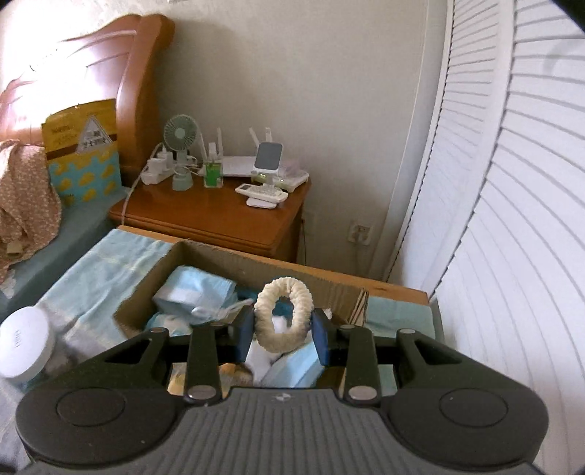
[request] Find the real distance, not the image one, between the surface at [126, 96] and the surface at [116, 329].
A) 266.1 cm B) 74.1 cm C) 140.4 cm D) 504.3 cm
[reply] B)
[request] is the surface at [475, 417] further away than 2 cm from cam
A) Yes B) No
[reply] A)
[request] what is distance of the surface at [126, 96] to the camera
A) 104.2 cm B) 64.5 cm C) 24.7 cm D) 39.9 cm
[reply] B)
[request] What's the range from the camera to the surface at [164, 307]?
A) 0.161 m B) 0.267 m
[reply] B)
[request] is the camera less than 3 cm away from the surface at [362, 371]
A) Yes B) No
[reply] B)
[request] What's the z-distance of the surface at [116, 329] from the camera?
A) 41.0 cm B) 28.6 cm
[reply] B)
